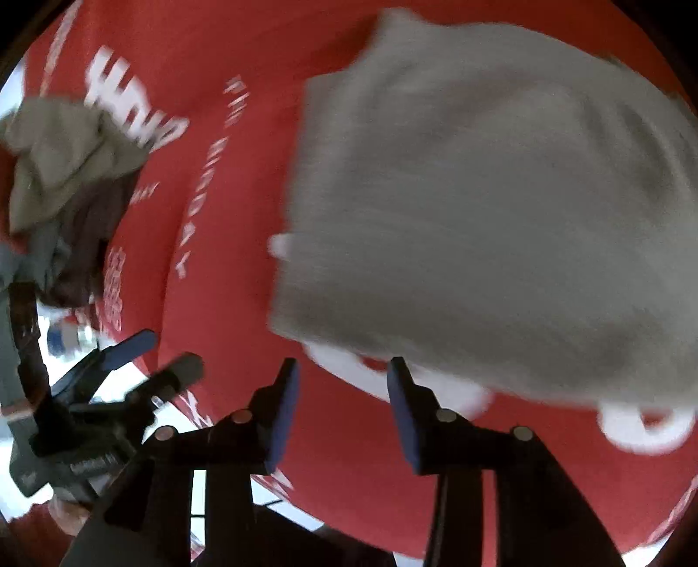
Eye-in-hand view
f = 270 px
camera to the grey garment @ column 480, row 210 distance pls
around 11.7 cm
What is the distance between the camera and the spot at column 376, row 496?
around 16.2 cm
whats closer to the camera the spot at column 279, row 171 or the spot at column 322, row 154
the spot at column 322, row 154
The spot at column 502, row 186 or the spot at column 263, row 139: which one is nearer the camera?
the spot at column 502, row 186
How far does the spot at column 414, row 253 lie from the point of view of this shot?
around 13.4 cm
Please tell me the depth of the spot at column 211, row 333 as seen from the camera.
around 24.2 cm
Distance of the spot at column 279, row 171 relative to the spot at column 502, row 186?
around 18.4 cm
